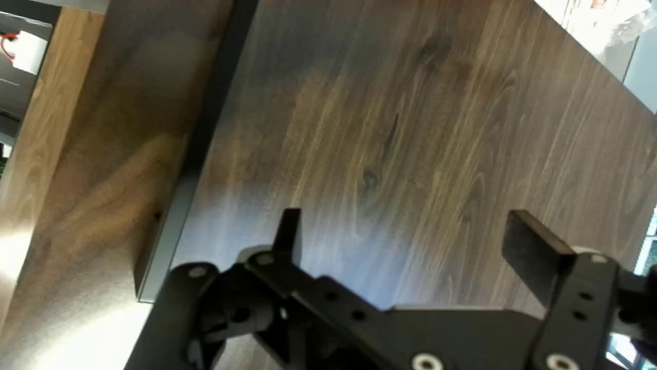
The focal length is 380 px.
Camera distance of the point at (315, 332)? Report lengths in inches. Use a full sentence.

The camera depth at the point at (315, 332) is 3.7 inches.

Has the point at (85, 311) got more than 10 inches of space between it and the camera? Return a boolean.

false

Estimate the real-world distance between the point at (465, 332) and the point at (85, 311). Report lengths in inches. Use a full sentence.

The straight-line distance between the point at (465, 332) and the point at (85, 311) is 6.6 inches.

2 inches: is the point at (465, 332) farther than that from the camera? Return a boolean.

true

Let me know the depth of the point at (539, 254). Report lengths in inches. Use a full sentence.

Seen from the camera, the point at (539, 254) lies at a depth of 5.3 inches.

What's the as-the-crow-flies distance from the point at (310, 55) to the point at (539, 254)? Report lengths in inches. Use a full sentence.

Taking depth into account, the point at (310, 55) and the point at (539, 254) are 5.8 inches apart.

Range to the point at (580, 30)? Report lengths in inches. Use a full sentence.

Seen from the camera, the point at (580, 30) lies at a depth of 26.5 inches.

